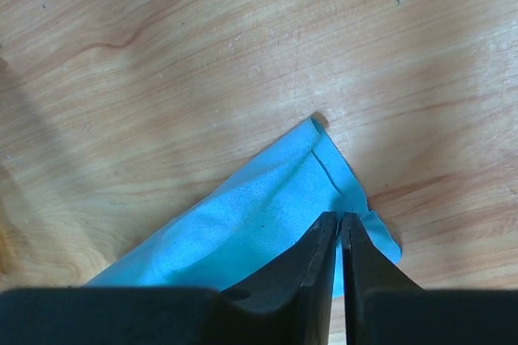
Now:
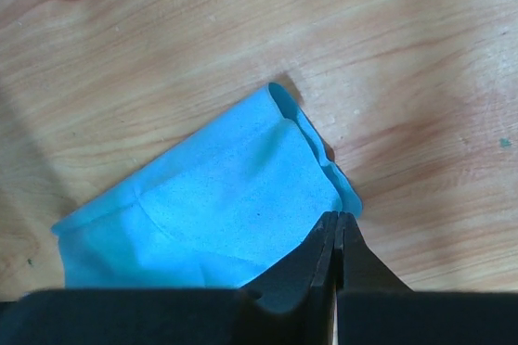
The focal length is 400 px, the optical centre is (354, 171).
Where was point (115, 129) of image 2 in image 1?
[157, 170]
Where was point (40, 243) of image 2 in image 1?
[81, 272]
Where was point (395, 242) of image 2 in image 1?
[438, 283]
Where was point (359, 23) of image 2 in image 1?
[409, 76]
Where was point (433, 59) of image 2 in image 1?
[483, 113]
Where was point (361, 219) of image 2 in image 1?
[403, 261]
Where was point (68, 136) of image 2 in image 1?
[110, 175]
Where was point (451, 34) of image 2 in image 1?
[504, 89]
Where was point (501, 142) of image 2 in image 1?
out of view
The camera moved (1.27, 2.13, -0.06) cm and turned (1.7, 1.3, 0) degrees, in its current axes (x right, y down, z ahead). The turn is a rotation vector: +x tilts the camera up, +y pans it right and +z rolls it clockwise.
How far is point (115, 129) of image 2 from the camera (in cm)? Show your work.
Match in image 1: (157, 170)
Lens distortion: small
Corrected for the turn = (157, 170) rotated by (-1.7, -1.3, 0) degrees = (146, 182)
Parallax in y = 182 − 129 = 53 px
Pixels from centre = 182 − 171 = 11 px
Depth = (focal length × move down − pixels from centre × move ahead) / parallax = (400 × 2.13 − 11 × (-0.06)) / 53 = (852 − (-0.66)) / 53 = 852.66 / 53 = 16.1 cm
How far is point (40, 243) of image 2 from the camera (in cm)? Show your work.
Match in image 1: (81, 272)
Lens distortion: small
Corrected for the turn = (81, 272) rotated by (-1.7, -1.3, 0) degrees = (65, 286)
Parallax in y = 286 − 243 = 43 px
Pixels from centre = 286 − 171 = 115 px
Depth = (focal length × move down − pixels from centre × move ahead) / parallax = (400 × 2.13 − 115 × (-0.06)) / 43 = (852 − (-6.9)) / 43 = 858.9 / 43 = 20.0 cm
